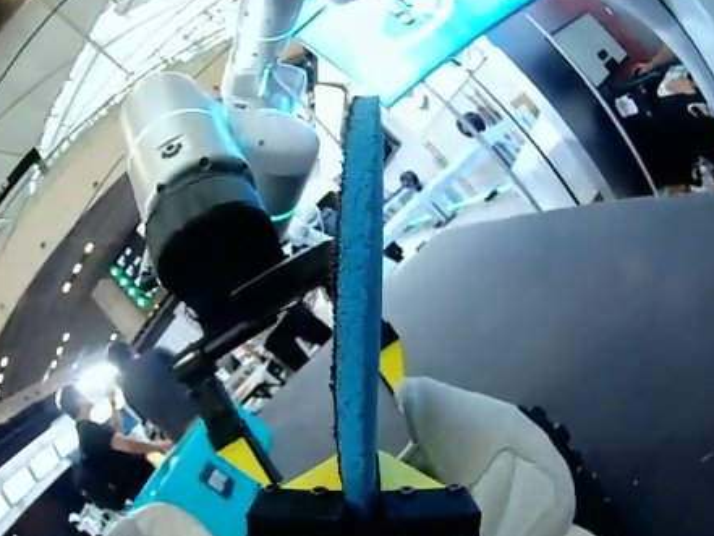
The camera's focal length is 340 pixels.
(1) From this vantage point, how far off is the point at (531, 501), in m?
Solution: 0.084
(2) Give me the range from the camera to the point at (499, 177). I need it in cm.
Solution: 368.3
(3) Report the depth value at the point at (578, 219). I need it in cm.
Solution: 36.5
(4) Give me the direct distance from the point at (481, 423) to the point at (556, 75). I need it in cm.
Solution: 189.1
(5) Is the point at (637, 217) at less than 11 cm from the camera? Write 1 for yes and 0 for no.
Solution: 0
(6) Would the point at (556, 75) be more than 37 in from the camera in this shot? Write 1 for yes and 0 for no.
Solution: 1
